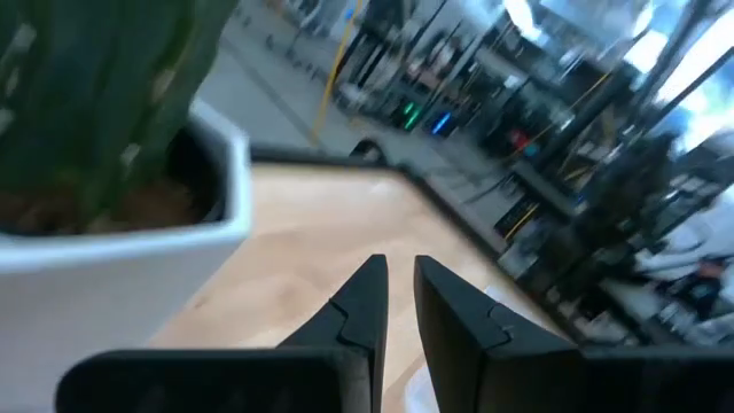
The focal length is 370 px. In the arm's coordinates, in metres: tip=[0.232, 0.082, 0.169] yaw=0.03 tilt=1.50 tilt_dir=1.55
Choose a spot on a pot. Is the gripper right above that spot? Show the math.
Pot: pixel (95, 288)
Where the gripper would land: below the picture
Error right in the picture ≈ -0.072 m
Error up in the picture ≈ -0.003 m
Picture right, in the arm's axes = (cos(yaw), sin(yaw)) = (cos(0.03), sin(0.03)) = (1.000, 0.030)
Picture up, in the arm's axes = (-sin(yaw), cos(yaw)) = (-0.030, 1.000)
Move = error right · picture right + error up · picture up = -0.072 · (1.000, 0.030) + (-0.003) · (-0.030, 1.000) = (-0.072, -0.005) m
Goal = tip + move = (0.232, 0.082) + (-0.072, -0.005) = (0.160, 0.077) m
Length of the move = √((-0.072)² + (-0.005)²) = 0.072 m
Lined up (within 0.02 m)? 0.072 ≥ 0.02, so no
